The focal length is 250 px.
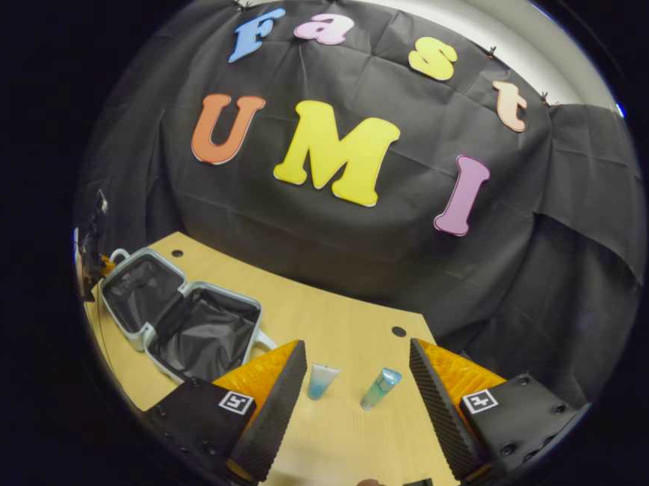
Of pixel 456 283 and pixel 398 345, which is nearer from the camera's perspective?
pixel 398 345

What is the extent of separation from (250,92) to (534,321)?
159.2cm

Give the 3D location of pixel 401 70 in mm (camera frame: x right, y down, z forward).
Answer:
(246, -710, 602)

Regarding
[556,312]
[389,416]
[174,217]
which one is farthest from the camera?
[174,217]

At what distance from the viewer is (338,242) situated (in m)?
0.806

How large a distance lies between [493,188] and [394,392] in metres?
0.839

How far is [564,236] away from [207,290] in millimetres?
1316

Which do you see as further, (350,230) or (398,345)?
(350,230)

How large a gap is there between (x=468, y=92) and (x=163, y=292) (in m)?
1.264

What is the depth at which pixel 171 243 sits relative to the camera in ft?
2.819

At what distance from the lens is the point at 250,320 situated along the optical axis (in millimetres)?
556

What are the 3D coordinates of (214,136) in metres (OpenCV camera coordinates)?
(-0.462, -0.476, 0.790)

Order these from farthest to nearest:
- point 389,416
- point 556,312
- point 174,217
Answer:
1. point 174,217
2. point 556,312
3. point 389,416

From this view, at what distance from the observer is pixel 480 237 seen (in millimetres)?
767

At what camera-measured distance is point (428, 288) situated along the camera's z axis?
2.793 ft

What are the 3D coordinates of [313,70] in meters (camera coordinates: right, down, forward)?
(-0.075, -0.703, 0.640)

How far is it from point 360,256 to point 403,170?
0.367 metres

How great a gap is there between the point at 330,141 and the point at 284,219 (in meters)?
0.335

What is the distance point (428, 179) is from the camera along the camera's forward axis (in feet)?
2.293

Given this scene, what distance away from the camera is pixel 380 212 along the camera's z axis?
750mm

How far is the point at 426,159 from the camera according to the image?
27.02 inches

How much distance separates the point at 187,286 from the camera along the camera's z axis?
0.551 m

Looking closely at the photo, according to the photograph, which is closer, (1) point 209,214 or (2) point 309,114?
(2) point 309,114
